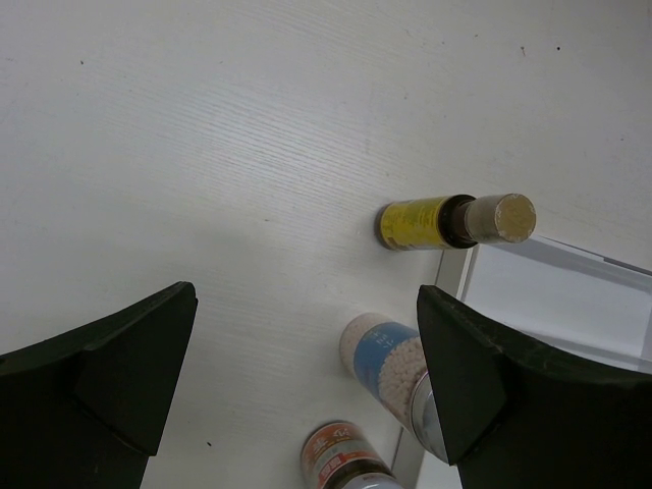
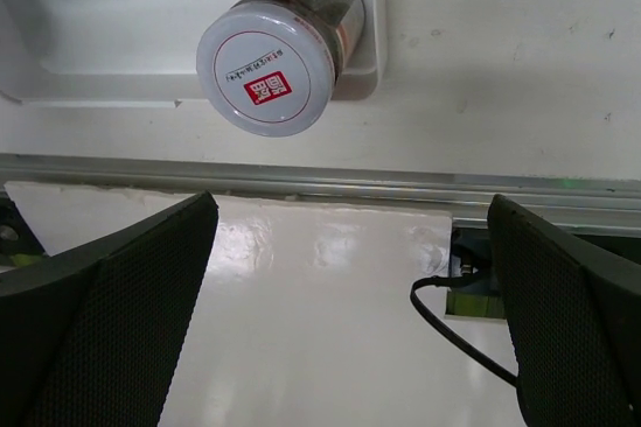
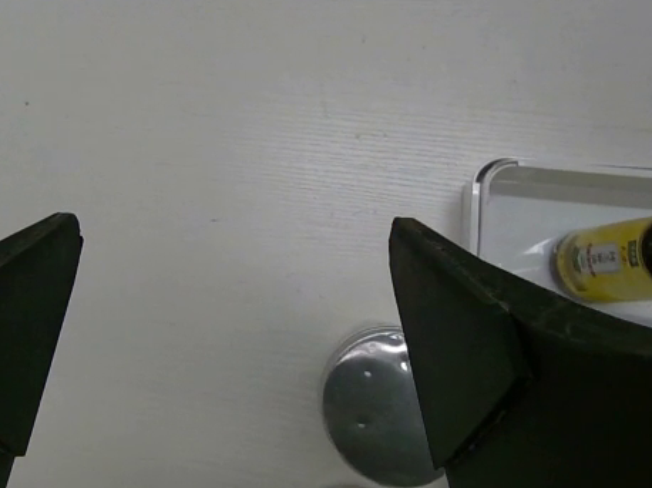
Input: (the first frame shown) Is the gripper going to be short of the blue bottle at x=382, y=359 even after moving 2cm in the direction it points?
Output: yes
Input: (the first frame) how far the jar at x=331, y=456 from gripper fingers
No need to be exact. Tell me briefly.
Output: 21cm, roughly.
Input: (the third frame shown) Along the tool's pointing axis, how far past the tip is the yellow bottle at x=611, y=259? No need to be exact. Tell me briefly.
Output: 6cm or so.
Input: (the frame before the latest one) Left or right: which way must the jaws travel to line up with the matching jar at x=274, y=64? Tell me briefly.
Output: My answer: left.
